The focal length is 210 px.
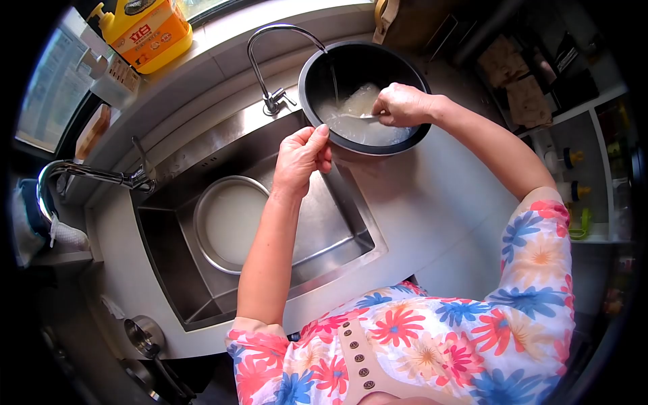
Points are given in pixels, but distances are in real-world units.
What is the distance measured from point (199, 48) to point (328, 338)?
56.2 cm

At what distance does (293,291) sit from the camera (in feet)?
1.358

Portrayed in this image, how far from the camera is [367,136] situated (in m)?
0.386

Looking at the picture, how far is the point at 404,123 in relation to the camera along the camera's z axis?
275 millimetres

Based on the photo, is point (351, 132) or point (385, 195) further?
point (385, 195)

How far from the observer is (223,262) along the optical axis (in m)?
0.522

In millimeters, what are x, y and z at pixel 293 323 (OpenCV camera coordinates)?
(-76, 287, 399)

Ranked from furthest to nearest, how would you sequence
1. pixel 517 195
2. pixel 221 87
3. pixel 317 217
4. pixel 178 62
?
1. pixel 317 217
2. pixel 221 87
3. pixel 178 62
4. pixel 517 195

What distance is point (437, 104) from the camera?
0.230 meters

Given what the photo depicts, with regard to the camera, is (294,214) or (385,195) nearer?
(294,214)

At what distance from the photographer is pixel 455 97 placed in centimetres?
48.8

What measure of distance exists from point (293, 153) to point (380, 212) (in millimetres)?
251

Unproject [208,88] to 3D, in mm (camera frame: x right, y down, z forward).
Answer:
(-279, -252, 383)

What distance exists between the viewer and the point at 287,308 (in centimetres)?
41.0

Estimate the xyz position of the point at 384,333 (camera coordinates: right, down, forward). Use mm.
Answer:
(71, 172, 210)

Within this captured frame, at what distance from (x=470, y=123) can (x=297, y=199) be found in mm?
256

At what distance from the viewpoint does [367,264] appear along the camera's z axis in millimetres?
430

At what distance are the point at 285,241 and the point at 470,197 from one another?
1.524 ft

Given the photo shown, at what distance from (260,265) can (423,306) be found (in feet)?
0.725

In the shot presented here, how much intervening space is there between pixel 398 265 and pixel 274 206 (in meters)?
0.317

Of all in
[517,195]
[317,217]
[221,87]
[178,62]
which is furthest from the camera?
[317,217]

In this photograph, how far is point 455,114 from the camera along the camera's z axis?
219 mm
